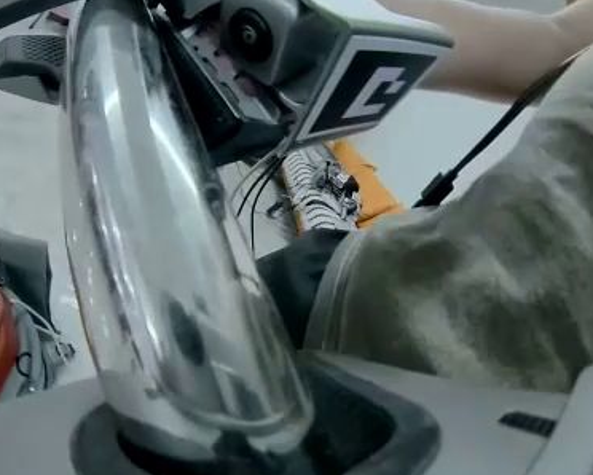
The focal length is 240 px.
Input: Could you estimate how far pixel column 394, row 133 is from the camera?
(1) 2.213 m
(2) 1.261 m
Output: 1
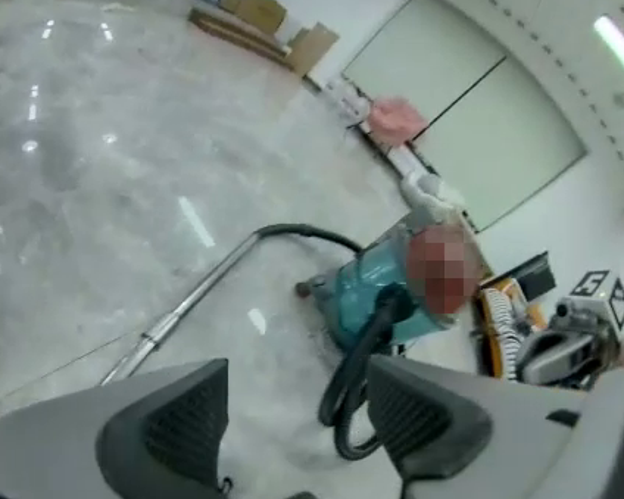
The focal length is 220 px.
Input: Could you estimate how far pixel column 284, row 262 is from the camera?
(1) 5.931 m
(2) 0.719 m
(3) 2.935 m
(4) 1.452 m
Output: 2
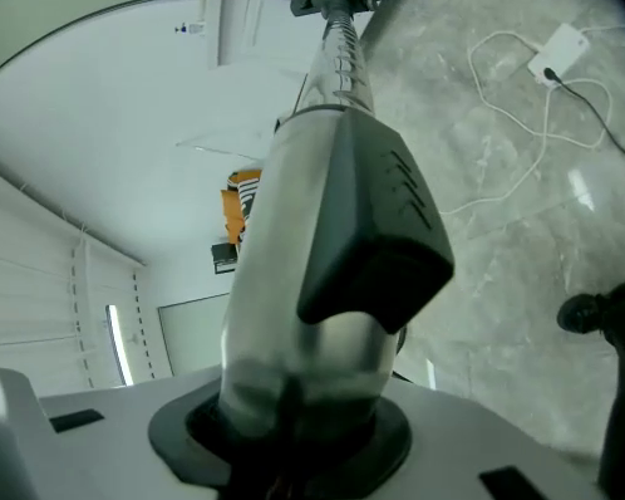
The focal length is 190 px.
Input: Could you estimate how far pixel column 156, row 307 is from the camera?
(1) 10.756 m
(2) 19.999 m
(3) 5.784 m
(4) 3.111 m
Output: 4
